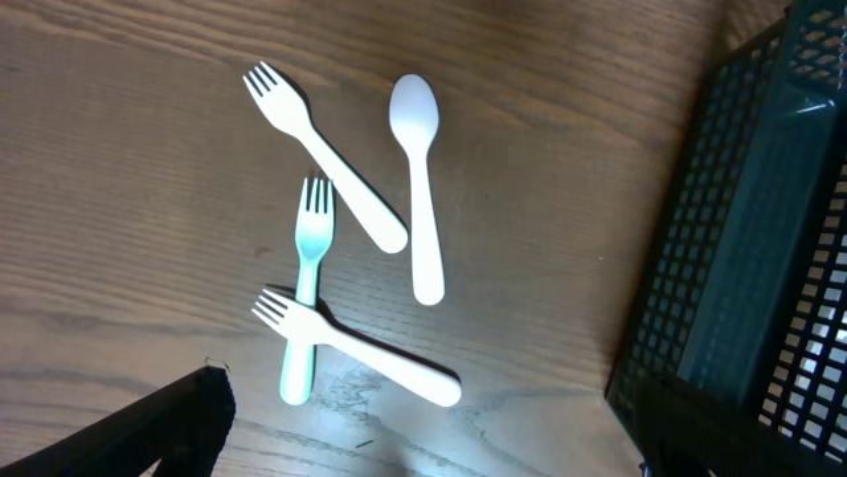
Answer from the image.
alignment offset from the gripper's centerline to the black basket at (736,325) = Right by 23.0 centimetres, down by 12.4 centimetres
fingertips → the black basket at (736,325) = 32.0 centimetres
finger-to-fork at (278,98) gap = 25.5 centimetres
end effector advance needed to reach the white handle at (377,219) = 20.6 centimetres
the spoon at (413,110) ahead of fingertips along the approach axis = 23.3 centimetres
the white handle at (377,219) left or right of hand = Left
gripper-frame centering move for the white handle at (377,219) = Left by 3.4 centimetres, down by 4.8 centimetres
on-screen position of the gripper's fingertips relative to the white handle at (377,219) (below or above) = Below
